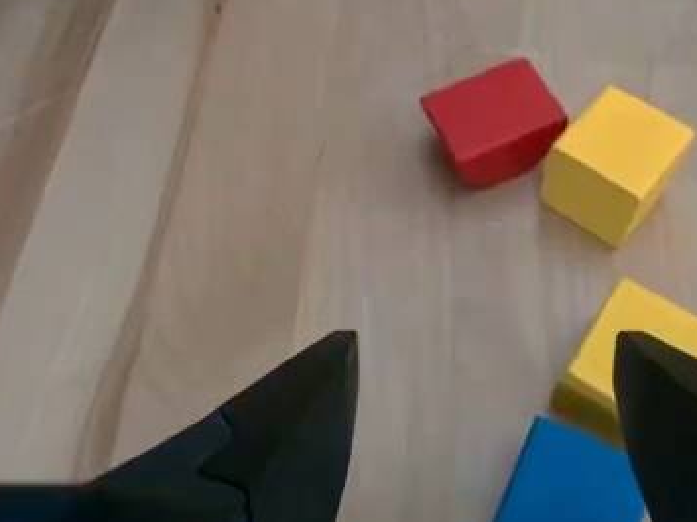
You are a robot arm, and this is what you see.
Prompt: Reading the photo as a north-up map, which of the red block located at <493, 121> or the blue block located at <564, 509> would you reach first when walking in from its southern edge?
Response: the blue block

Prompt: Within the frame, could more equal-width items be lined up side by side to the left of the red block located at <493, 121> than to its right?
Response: yes

